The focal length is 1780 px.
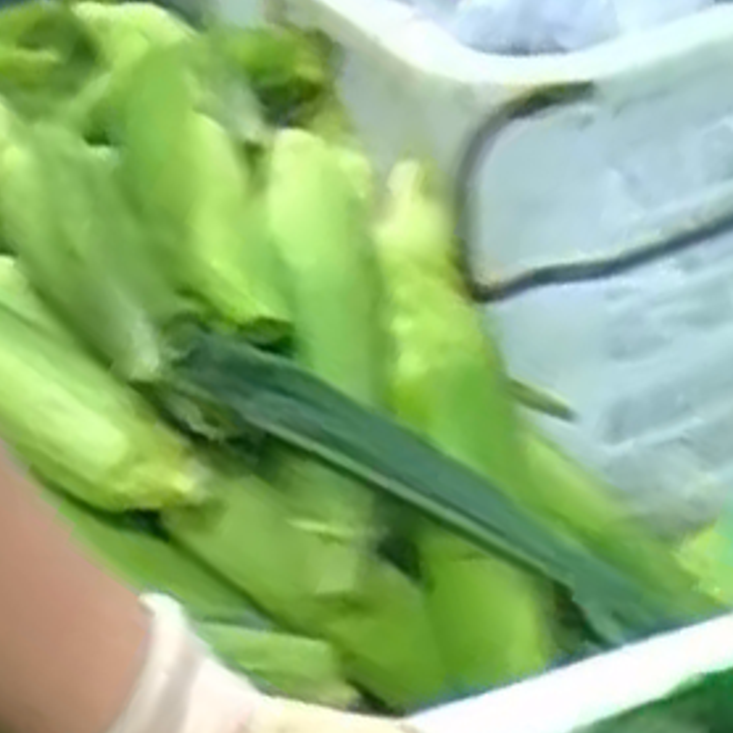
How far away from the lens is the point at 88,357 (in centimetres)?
82.1

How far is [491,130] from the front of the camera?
77.4 cm

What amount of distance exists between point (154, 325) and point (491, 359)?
152mm

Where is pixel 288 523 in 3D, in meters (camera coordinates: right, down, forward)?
(-0.033, 0.068, 0.774)

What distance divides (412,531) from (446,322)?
96 mm

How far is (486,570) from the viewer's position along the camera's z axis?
2.554ft

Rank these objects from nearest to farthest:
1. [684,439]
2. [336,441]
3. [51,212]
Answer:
[336,441]
[51,212]
[684,439]

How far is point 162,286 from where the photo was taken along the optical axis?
0.798 m

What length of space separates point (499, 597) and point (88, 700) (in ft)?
1.275

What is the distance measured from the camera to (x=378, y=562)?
2.620 ft

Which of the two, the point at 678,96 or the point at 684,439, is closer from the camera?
the point at 678,96

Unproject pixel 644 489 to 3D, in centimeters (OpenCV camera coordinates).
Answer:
(15.6, 6.9, 99.5)

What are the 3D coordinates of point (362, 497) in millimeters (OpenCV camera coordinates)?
(-2, 57, 777)

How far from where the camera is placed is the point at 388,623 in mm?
800

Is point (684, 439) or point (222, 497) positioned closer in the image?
point (222, 497)

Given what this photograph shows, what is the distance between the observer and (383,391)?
30.61 inches

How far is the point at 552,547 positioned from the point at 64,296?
0.865ft

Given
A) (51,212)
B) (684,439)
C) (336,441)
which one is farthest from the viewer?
(684,439)

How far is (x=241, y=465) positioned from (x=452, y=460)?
9.3 cm

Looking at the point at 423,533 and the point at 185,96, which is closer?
the point at 423,533

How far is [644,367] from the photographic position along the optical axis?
97.1cm

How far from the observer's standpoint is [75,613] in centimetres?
41.0

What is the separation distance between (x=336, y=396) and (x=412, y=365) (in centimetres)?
4.2
